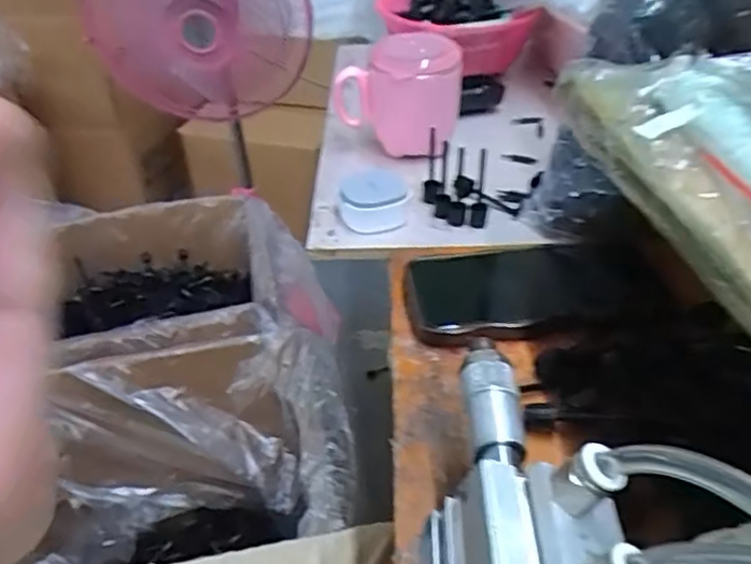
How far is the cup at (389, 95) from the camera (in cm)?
56.5
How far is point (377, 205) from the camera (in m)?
0.480
